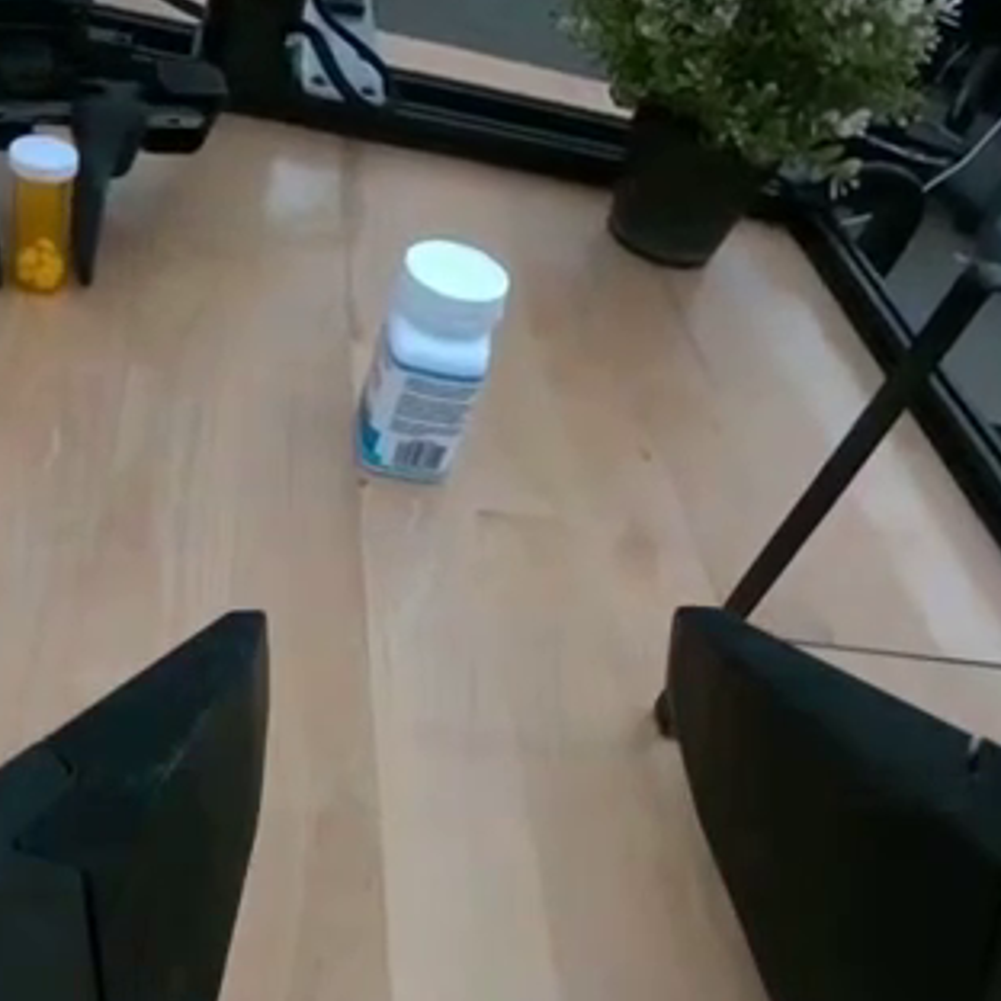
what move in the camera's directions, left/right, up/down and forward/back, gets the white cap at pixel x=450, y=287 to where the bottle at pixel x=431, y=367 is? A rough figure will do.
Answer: Left by 1 centimetre, down by 3 centimetres and forward by 1 centimetre
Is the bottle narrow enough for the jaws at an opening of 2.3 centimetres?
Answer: No
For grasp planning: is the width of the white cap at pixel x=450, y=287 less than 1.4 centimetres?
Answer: No
